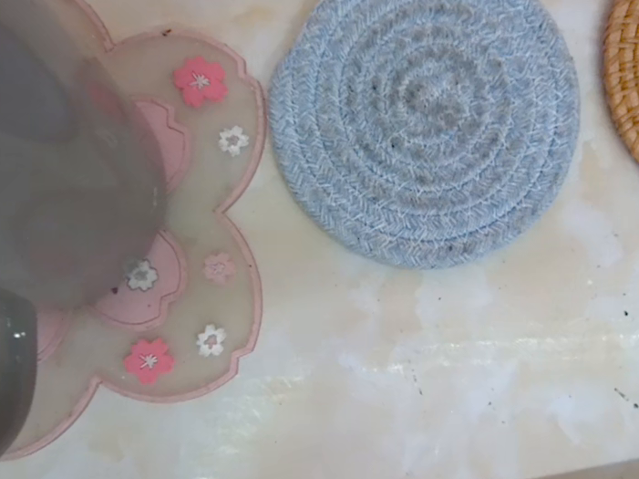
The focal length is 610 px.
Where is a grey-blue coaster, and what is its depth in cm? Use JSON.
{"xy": [425, 96], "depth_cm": 21.3}
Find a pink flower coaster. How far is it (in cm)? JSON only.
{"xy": [164, 339], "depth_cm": 20.7}
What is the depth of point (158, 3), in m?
0.22
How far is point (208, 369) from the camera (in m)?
0.21
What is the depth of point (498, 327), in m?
0.21
